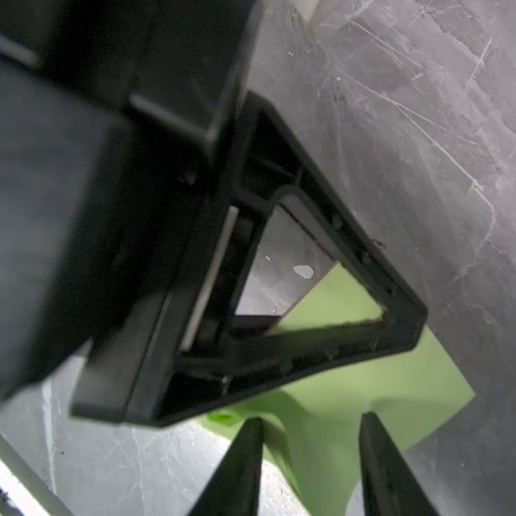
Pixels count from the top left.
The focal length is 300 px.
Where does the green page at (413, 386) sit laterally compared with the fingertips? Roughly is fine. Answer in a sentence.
Lining my fingers up with the green page at (413, 386) takes a sideways move of 38 millimetres right.
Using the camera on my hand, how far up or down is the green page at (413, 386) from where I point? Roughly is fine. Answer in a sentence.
To bring the jaws onto the green page at (413, 386) vertically in the wrist view, the gripper should travel 6 millimetres up.
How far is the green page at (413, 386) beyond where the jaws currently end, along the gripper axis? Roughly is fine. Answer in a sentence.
To be level with the green page at (413, 386), the gripper must still advance 12 millimetres.
